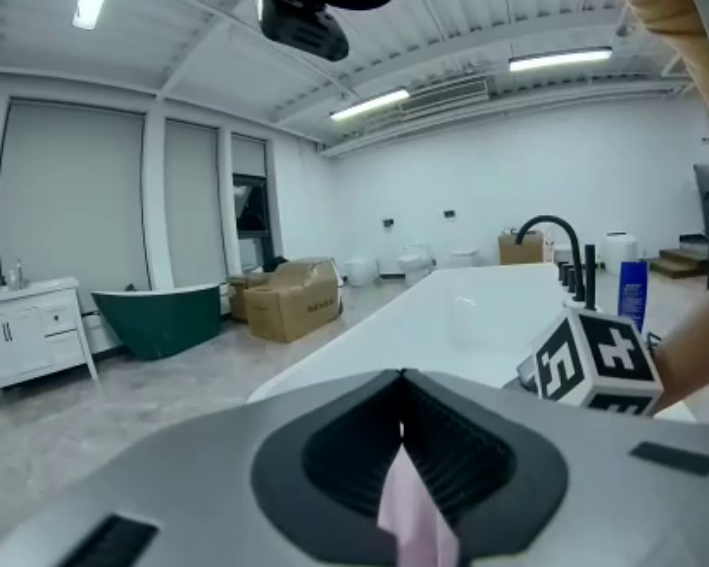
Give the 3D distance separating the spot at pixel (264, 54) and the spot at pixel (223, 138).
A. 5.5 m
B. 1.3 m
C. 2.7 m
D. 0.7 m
B.

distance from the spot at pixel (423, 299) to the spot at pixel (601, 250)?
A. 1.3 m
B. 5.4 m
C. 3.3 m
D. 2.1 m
C.

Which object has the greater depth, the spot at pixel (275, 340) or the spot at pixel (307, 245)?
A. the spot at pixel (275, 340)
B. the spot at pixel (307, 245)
B.

